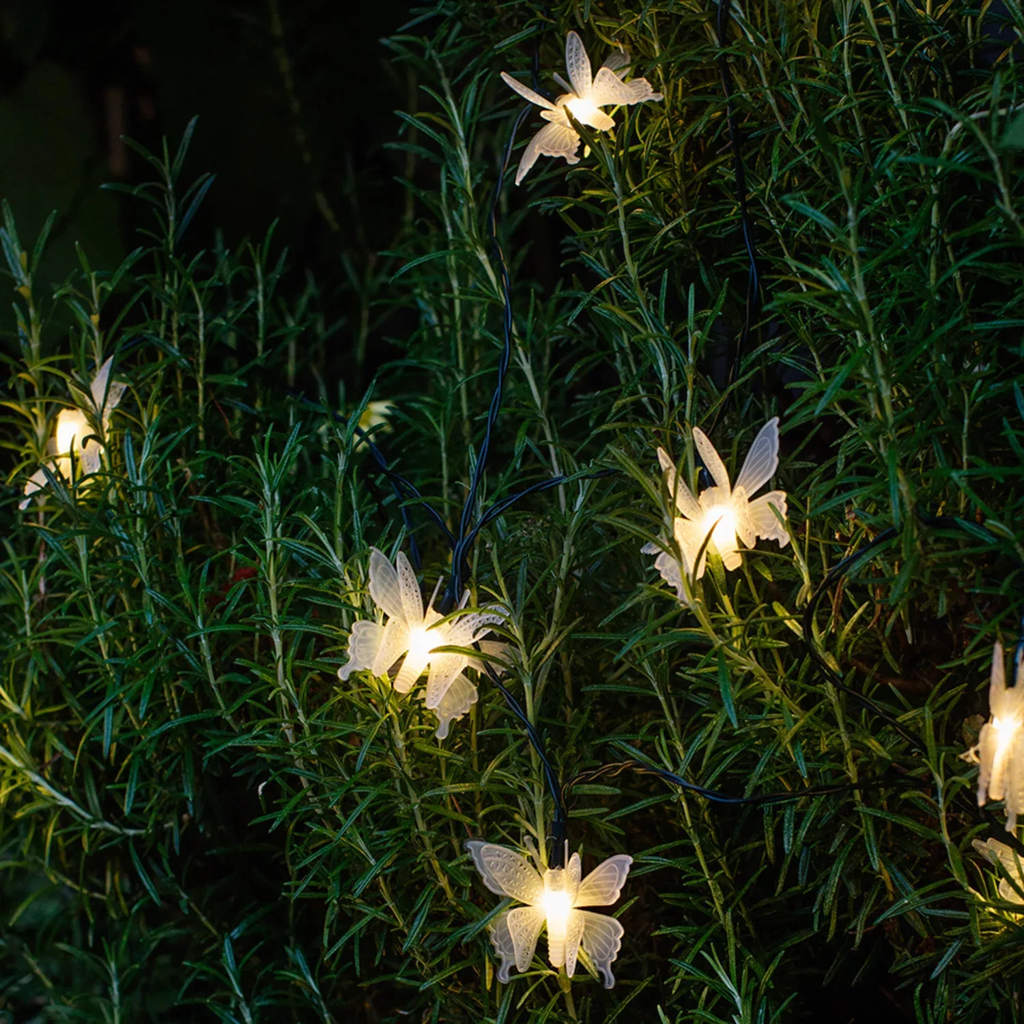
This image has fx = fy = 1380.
<question>Give an estimate of the overall length of the butterfly wing located at (506,872).</question>
<answer>Roughly 3.3 centimetres.</answer>
<question>Could a parallel gripper set to 3 centimetres close around the butterfly wing located at (506,872)? Reply YES or NO.</question>
<answer>YES.</answer>
<question>need width of the butterfly-shaped light cover located at (418,642)</question>
<answer>Roughly 6.8 centimetres.</answer>
<question>dist the butterfly-shaped light cover located at (418,642) to the butterfly wing located at (506,872)?</question>
<answer>Roughly 9.0 centimetres.</answer>
